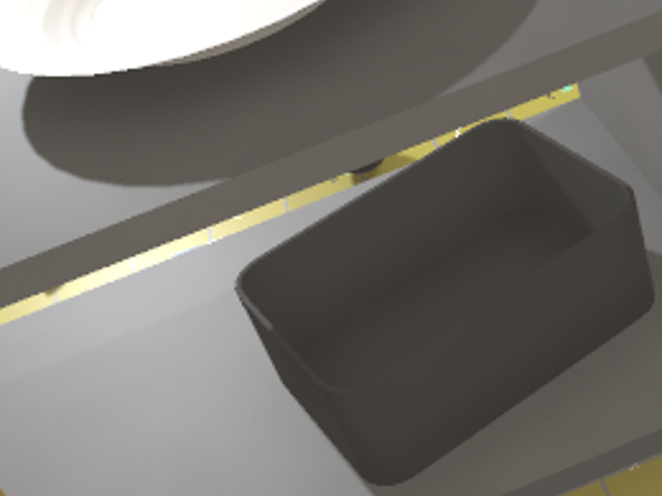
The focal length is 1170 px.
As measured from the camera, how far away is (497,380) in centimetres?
55.4

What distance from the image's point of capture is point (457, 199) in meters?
0.659

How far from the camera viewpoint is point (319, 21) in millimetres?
480

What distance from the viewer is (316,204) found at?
0.755 metres

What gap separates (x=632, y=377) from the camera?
55.6cm

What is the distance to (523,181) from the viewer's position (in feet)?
2.181
